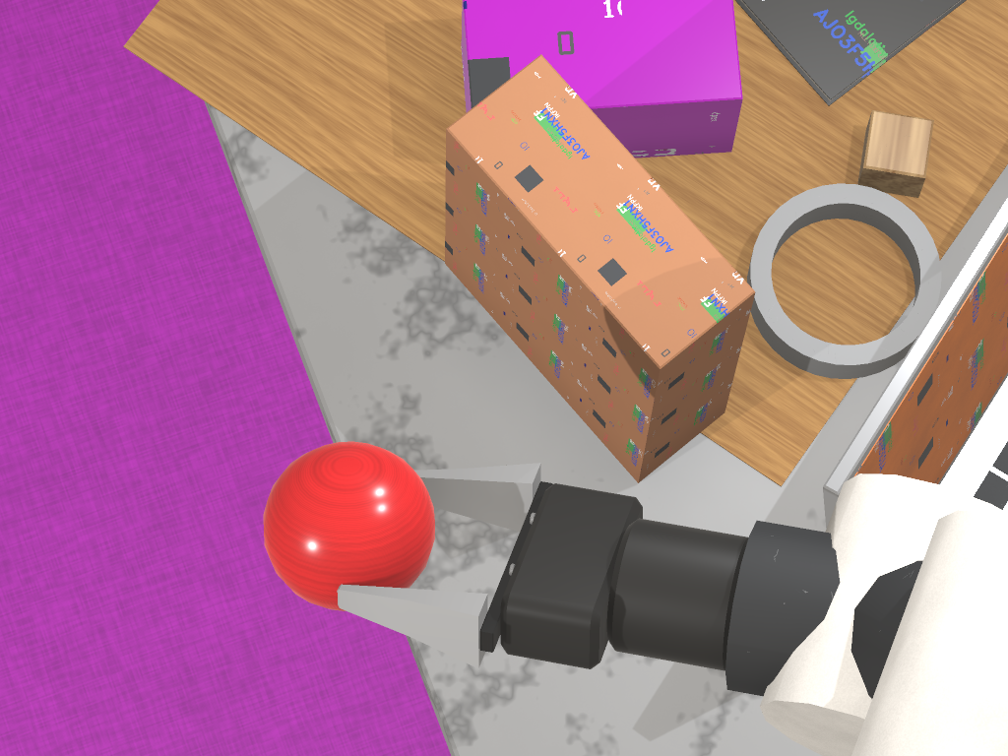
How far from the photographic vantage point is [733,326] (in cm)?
179.9

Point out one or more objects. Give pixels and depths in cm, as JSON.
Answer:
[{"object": "box", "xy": [619, 64], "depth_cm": 193.1}]

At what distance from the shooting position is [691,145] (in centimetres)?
198.6

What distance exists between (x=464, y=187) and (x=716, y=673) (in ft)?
0.924

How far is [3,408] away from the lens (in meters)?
2.622

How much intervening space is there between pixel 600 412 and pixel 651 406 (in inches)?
3.81

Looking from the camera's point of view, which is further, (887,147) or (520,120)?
(887,147)

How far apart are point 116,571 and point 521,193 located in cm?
87.8

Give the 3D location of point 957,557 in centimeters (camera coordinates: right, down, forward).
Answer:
(17.1, 6.8, 145.6)

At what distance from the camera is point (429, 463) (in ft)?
6.401

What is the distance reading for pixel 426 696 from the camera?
2.569m

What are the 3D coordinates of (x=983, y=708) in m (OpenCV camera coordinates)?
(0.177, 0.122, 1.421)

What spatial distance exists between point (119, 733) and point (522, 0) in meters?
0.796

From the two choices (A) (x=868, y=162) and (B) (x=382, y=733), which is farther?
(B) (x=382, y=733)

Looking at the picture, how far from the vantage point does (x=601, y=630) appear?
1.595 metres

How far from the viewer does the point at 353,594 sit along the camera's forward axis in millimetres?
1610

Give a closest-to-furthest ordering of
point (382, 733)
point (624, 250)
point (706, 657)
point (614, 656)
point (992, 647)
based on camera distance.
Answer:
point (992, 647)
point (706, 657)
point (624, 250)
point (614, 656)
point (382, 733)

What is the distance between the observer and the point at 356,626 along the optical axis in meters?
2.582
